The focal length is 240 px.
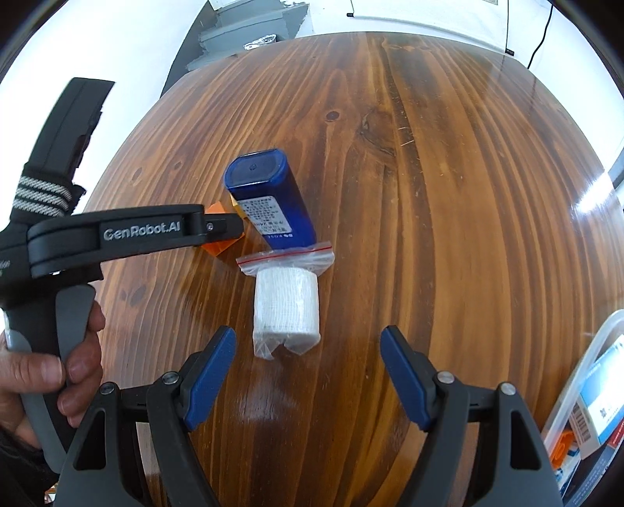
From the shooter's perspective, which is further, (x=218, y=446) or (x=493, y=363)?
(x=218, y=446)

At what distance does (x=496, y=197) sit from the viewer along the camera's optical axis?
0.144 metres

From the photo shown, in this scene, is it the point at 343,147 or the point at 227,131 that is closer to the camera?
the point at 343,147

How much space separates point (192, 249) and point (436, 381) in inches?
7.97

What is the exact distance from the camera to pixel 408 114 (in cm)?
19.7

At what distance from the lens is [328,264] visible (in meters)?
0.127

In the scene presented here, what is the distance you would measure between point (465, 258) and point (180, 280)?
0.732 ft

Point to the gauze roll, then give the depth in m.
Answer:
(287, 308), 0.118 m

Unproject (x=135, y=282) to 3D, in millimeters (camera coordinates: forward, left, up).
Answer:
(203, 179, -17)

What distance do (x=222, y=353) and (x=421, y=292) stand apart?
0.389 feet

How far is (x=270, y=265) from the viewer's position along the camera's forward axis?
12.8 cm

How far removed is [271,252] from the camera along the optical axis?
13.1cm

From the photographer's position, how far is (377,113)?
0.675 ft

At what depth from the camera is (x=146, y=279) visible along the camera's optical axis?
7.85 inches

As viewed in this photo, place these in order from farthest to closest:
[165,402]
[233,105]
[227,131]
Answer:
1. [233,105]
2. [227,131]
3. [165,402]

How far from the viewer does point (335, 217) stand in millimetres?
171

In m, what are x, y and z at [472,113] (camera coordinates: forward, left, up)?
(0.181, -0.187, 0.174)
